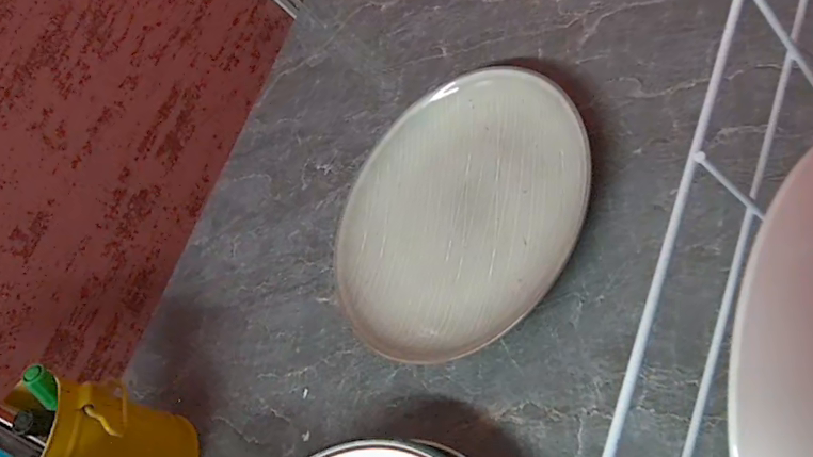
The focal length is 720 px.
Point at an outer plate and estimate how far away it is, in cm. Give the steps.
Location: (469, 192)
Edges: (375, 349), (551, 84)
Size in the image = √((551 - 375)² + (349 - 84)²) = 318 px
Physical size ≈ 20.2 cm
Depth = focal length · physical size / size in the image = 720 · 20.2 / 318 = 45.7 cm
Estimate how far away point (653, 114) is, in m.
0.459
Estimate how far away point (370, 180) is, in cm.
55.0
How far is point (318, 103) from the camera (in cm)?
67.8
